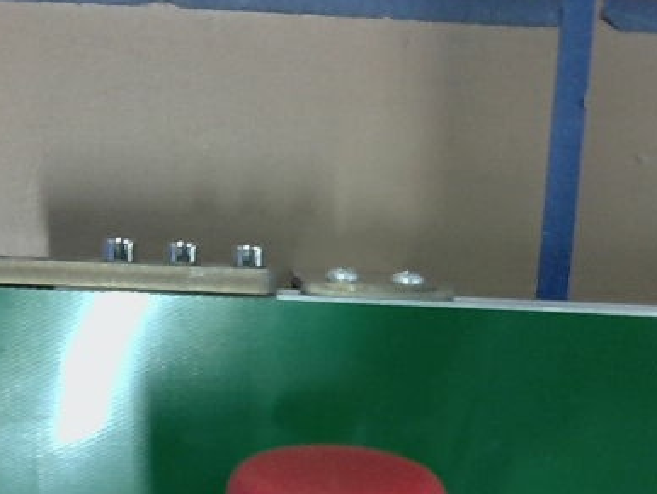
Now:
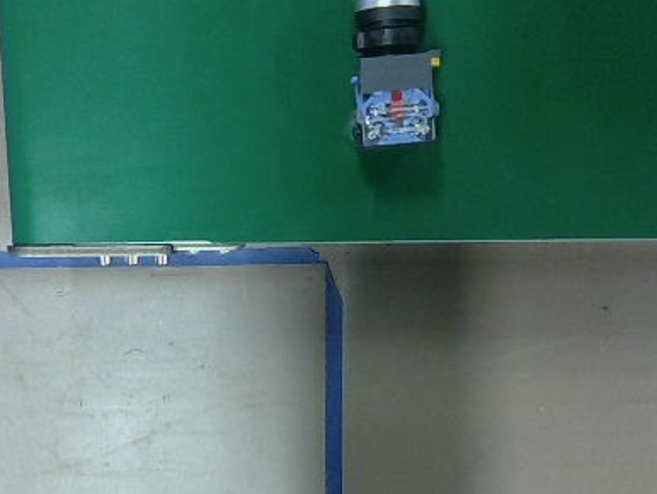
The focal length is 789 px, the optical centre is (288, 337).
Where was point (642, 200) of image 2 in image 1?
out of view
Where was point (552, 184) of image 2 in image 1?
out of view
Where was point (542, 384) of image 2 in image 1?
out of view
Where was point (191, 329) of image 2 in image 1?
out of view
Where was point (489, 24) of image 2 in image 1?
out of view
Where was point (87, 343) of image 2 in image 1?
out of view
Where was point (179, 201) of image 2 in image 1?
out of view
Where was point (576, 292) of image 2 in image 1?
out of view
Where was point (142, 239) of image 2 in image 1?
out of view
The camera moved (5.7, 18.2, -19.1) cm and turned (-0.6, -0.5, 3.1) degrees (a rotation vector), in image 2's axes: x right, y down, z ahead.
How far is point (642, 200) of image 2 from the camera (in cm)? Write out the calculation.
Same point in image 1: out of view, so can't triangulate
Estimated depth ≈ 38.5 cm
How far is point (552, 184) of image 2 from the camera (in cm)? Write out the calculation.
Same point in image 1: out of view, so can't triangulate
Estimated depth ≈ 38.3 cm
